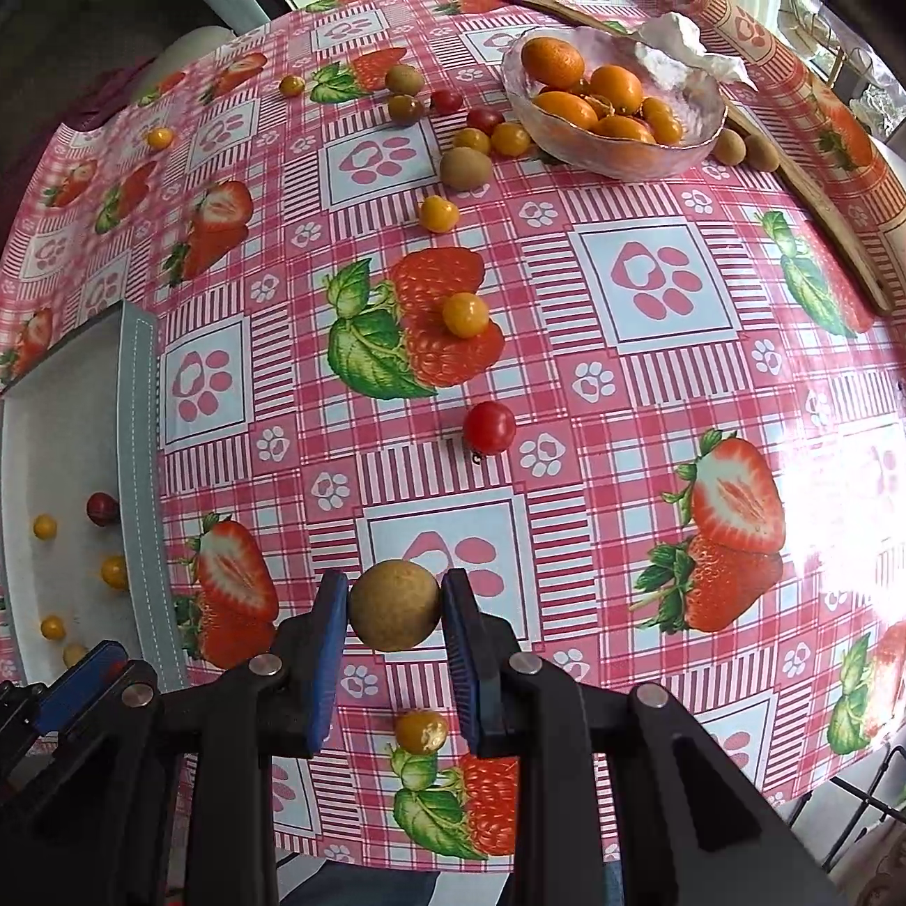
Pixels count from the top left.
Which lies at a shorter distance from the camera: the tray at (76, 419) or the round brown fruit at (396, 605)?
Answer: The round brown fruit.
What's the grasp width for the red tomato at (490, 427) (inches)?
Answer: 0.9 in.
